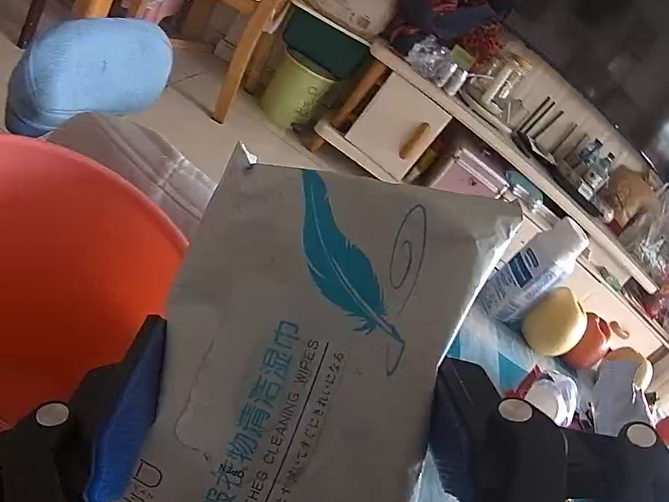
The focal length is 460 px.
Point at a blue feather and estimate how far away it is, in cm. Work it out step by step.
Location: (342, 273)
Endpoints: (313, 280), (363, 252)
Apparent size = √((363 − 313)² + (280 − 252)²) = 57 px
Physical size ≈ 1.4 cm
Distance from the camera = focal length × physical size ÷ apparent size = 460 × 1.4 ÷ 57 = 11.3 cm
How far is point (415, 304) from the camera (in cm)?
10.2
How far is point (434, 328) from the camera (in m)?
0.099
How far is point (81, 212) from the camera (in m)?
0.237
